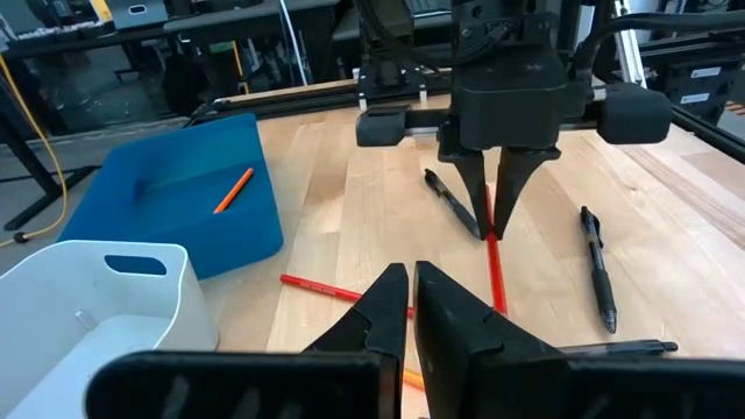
Operator: Would the centre of the photo get closer to the orange pencil at pixel (231, 196) if the orange pencil at pixel (231, 196) were nudged slightly leftward?
Robot: no
Operator: As the camera sees it, are both 'the gripper isn't right of the red pencil at pixel (317, 286)' and 'the red pencil at pixel (317, 286) isn't left of the gripper' true?
Robot: no
Operator: Someone facing the camera is told to glance toward the orange pencil at pixel (231, 196). With 12 o'clock straight ahead, should they glance nearer 3 o'clock or 9 o'clock?
Robot: 3 o'clock
